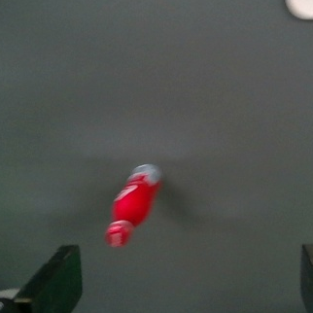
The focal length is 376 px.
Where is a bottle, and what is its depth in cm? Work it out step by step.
Pixel: (134, 205)
Edge pixels: (117, 195), (146, 215)
Apparent size = sqrt((146 - 117)**2 + (215 - 195)**2) = 35 px
Actual size ~ 5.3 cm
Distance from the camera = focal length * actual size / apparent size = 376 * 5.3 / 35 = 56.9 cm
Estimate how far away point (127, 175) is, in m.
0.669
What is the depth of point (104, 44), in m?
0.605
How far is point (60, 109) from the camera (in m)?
0.638
